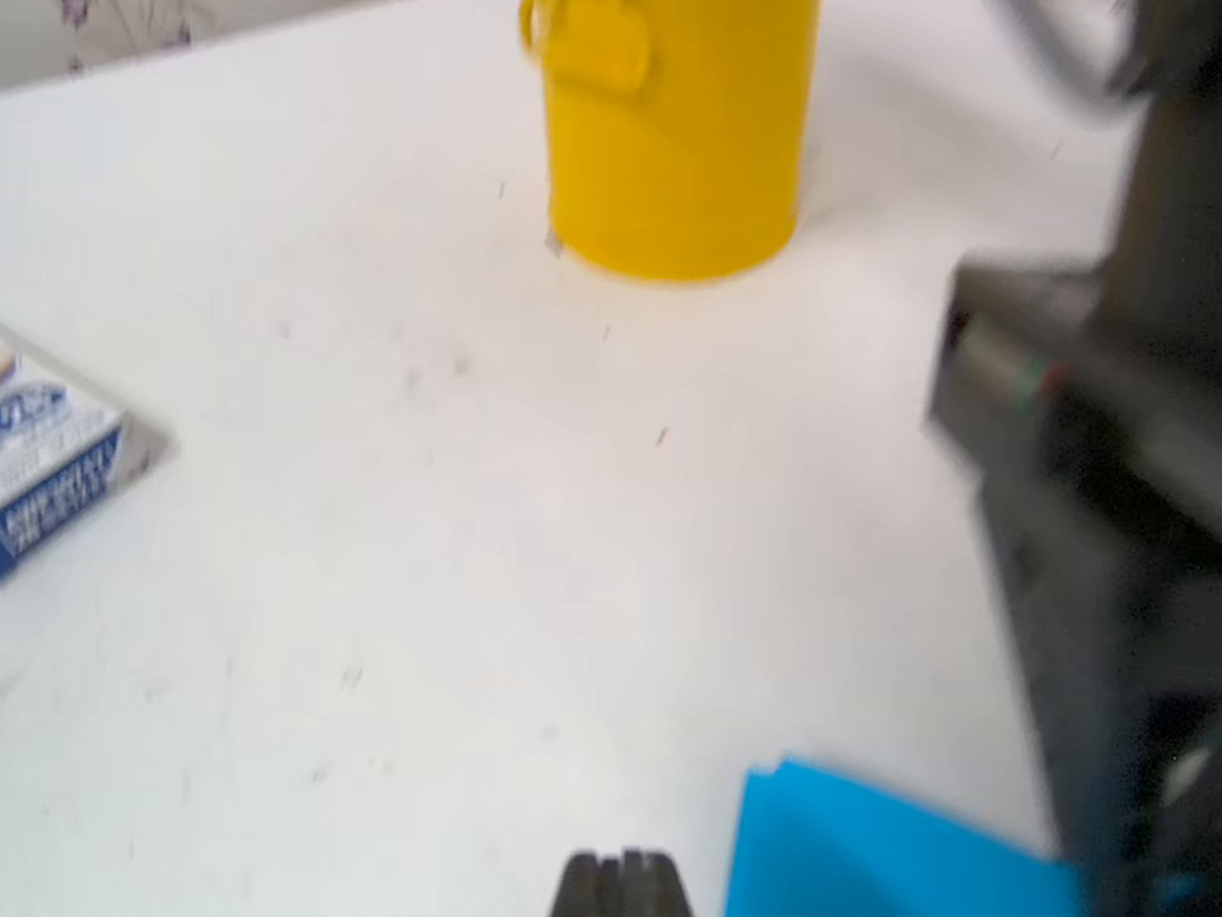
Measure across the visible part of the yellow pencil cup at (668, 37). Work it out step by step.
True size: about 8.6 cm
Edge pixels: (522, 35), (813, 39)
Size in the image = sqrt((813 - 522)^2 + (39 - 35)^2) = 291 px
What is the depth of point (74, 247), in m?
0.30
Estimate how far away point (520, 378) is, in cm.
24.8
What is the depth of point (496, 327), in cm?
26.4
